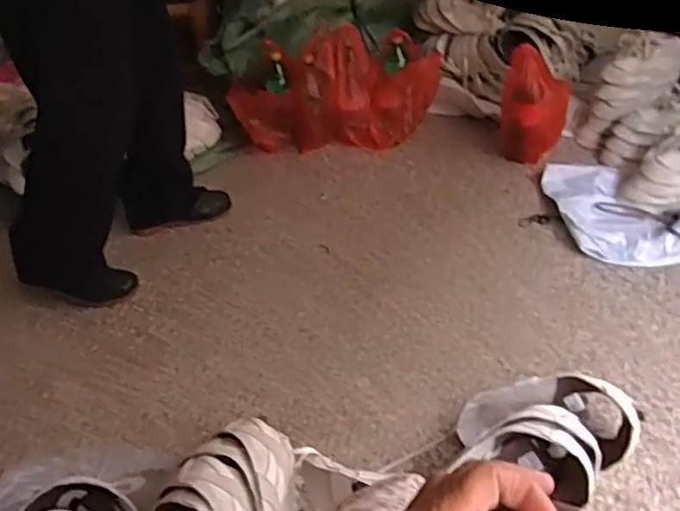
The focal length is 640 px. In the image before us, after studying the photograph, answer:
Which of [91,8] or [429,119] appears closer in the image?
[91,8]

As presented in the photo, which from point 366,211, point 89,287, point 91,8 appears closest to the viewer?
point 91,8

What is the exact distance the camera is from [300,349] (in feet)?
3.735

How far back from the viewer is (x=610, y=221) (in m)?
1.358

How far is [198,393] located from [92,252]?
0.390 metres

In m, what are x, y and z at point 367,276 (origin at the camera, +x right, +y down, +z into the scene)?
(0.055, 0.043, 1.289)

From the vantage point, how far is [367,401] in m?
1.040

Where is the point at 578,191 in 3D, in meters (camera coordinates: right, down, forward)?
(0.539, -0.145, 1.445)

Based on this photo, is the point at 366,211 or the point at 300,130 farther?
the point at 300,130

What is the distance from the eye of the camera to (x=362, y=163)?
1.655m

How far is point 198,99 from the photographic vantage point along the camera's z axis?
177.3 cm

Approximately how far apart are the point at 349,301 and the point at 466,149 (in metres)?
0.665

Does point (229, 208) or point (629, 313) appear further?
point (229, 208)

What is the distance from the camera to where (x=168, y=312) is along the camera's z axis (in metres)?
1.233

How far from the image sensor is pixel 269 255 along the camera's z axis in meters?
1.367

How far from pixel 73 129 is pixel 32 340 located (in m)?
0.403

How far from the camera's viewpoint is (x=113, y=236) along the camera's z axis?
137.4 centimetres

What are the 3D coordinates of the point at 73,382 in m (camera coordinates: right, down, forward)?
(-0.464, 0.222, 1.116)

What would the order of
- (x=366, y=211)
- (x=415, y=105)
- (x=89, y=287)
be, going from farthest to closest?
(x=415, y=105) → (x=366, y=211) → (x=89, y=287)

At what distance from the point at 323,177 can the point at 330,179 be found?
0.025m

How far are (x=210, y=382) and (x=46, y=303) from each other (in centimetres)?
41.5

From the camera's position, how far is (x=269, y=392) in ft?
3.506

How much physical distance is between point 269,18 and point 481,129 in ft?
2.184
